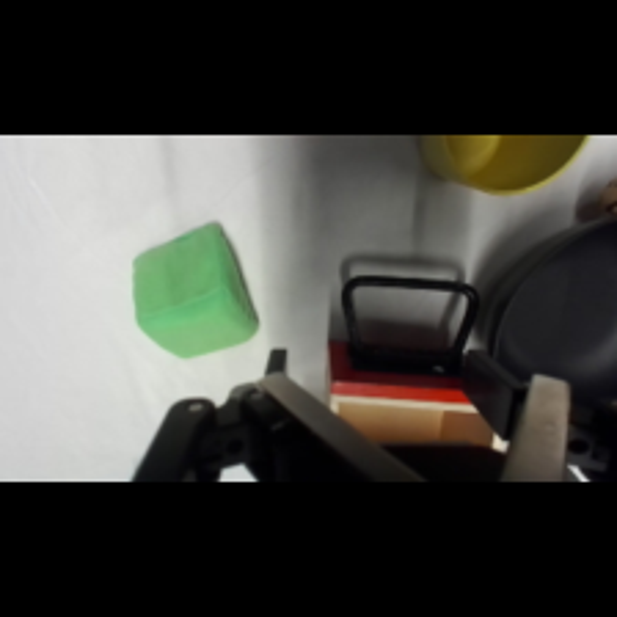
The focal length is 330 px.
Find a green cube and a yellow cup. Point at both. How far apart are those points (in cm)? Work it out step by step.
Green cube: at (196, 293), depth ≈ 24.8 cm
Yellow cup: at (502, 155), depth ≈ 24.1 cm
Offset across the image ≈ 24.5 cm
Depth offset = 24.8 - 24.1 = 0.7 cm
Total distance = √(offset across the image² + depth offset²) = √(24.5² + 0.7²) = 24.5 cm
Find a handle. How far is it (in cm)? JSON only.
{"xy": [409, 320], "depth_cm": 29.4}
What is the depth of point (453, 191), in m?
0.26
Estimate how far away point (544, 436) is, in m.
0.08
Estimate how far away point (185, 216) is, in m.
0.27
